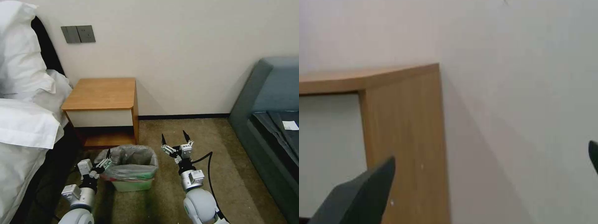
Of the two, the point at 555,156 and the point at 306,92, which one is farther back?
the point at 555,156
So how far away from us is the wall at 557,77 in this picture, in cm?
54.9 cm
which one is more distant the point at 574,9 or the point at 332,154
the point at 574,9
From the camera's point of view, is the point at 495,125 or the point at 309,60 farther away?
the point at 309,60
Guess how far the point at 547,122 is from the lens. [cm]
57.6 cm
